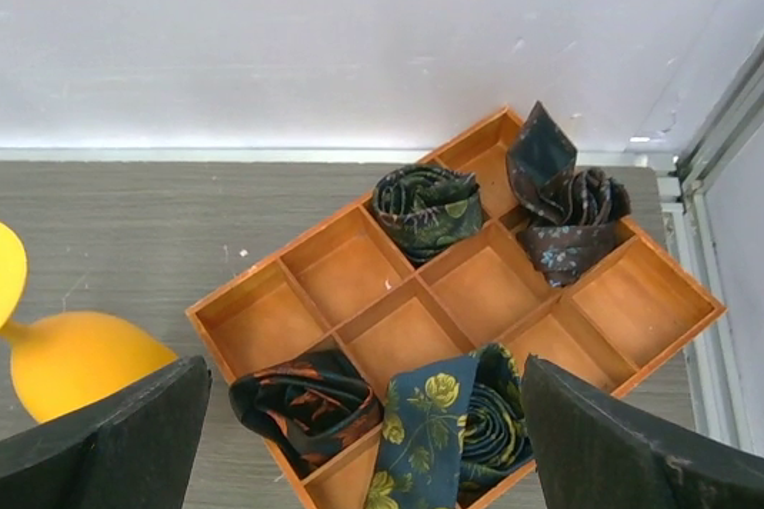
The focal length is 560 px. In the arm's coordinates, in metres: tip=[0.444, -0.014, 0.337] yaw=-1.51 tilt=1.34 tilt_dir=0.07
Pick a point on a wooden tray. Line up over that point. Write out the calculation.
Wooden tray: at (342, 288)
Spot straight below the gripper: (388, 503)
Error right in the picture: about -0.041 m
Error up in the picture: about 0.188 m
Picture right, in the arm's axes = (cos(yaw), sin(yaw)) = (cos(-1.51), sin(-1.51)) = (0.061, -0.998)
Picture up, in the arm's axes = (-sin(yaw), cos(yaw)) = (0.998, 0.061)
Move = error right * picture right + error up * picture up = -0.041 * (0.061, -0.998) + 0.188 * (0.998, 0.061) = (0.185, 0.052) m
Target = tip + move = (0.444, -0.014) + (0.185, 0.052) = (0.629, 0.038) m
Distance to move = sqrt(0.185^2 + 0.052^2) = 0.192 m
Lined up before moving (within 0.02 m)? 0.192 >= 0.02, so no
